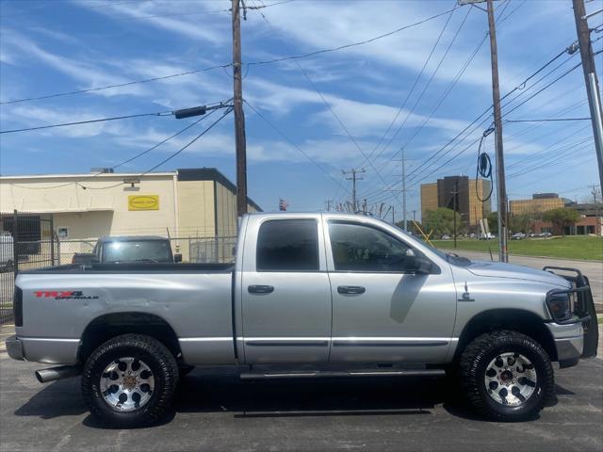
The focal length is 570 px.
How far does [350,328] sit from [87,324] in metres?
2.49

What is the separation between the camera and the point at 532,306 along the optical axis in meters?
5.35

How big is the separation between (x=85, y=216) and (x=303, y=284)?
31.8 metres

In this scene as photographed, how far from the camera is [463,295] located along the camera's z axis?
5.36 meters

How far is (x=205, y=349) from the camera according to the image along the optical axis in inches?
213

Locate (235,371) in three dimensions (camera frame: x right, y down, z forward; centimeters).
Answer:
(-86, 188, 734)

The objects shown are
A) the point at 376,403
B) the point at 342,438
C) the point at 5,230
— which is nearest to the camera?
the point at 342,438

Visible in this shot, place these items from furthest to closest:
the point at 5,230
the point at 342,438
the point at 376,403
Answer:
the point at 5,230 > the point at 376,403 > the point at 342,438

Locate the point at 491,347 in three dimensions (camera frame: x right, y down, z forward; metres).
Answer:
(1.78, 1.14, 5.32)

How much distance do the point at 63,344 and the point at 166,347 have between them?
949 millimetres

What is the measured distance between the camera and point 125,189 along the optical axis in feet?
112

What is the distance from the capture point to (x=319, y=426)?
17.4 feet

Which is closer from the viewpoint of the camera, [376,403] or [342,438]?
[342,438]

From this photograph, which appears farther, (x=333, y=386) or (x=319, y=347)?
(x=333, y=386)

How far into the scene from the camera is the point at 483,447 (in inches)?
187

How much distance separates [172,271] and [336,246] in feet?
5.40

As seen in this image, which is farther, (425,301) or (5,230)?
(5,230)

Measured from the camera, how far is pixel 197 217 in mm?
33781

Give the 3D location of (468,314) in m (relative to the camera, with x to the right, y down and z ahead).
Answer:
(1.58, 0.83, 5.35)

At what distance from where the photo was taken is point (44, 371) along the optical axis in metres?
5.45

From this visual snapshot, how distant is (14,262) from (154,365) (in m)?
9.33

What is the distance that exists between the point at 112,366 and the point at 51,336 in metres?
0.64

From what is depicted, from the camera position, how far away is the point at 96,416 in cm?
538
